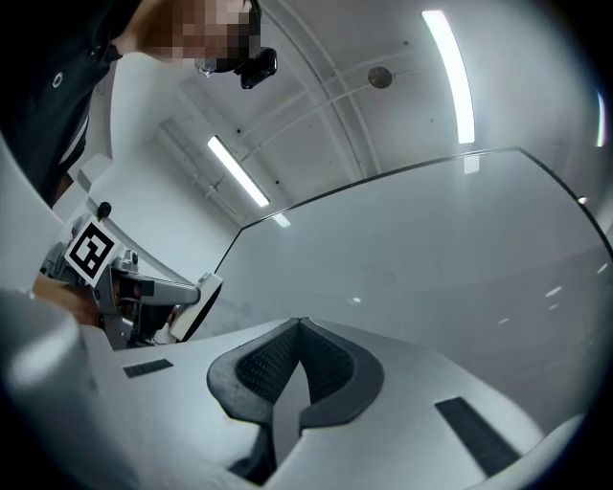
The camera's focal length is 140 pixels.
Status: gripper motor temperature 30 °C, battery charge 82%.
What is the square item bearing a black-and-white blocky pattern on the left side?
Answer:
A printed fiducial marker.
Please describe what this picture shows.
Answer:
A wide-angle view past a gripper's dark, textured fingers shows a large glossy grey-white panel, a person in dark clothing holding a device with a black-and-white marker, and a white ceiling with bright strip lights.
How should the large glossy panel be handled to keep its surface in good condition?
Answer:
It should be touched gently, with hard or abrasive edges kept away from its surface.
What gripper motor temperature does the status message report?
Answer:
30 °C.
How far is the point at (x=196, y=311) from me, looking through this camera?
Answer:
Approximately 0.165m.
